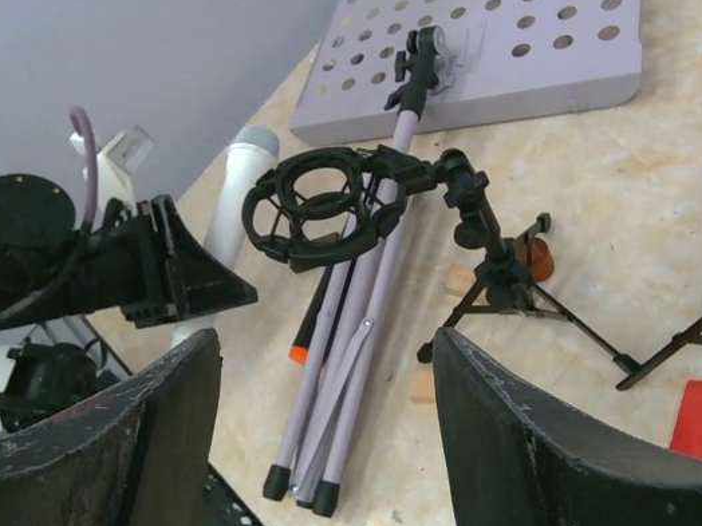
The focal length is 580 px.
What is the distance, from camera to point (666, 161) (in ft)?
1.675

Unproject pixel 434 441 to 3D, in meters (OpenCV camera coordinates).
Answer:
(0.067, 0.143, 0.469)

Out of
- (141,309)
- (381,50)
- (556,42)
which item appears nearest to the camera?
(141,309)

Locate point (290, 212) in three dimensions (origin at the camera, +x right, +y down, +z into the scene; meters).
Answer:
(-0.035, -0.029, 0.333)

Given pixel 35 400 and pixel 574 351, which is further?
pixel 35 400

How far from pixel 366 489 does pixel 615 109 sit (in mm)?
428

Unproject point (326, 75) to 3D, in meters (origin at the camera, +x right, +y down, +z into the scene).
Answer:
(-0.033, -0.246, 0.757)

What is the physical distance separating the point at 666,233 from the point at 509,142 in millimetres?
192

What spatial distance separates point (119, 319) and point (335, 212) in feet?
1.720

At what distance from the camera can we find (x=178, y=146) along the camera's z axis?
88.1cm

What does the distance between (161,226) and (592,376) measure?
1.144ft

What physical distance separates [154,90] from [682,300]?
71.7cm

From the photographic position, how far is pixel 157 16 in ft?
2.610

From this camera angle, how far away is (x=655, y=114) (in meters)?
0.543

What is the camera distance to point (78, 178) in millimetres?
796

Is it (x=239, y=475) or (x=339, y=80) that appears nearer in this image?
(x=239, y=475)

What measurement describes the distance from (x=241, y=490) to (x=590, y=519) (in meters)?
0.514

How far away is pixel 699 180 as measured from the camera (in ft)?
1.597

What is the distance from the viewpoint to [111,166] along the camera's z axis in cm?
43.1

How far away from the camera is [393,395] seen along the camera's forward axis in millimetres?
508

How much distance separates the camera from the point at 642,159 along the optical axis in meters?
0.523

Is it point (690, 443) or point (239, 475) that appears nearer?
point (690, 443)

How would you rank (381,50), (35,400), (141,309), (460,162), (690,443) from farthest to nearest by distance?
(381,50) → (35,400) → (141,309) → (690,443) → (460,162)
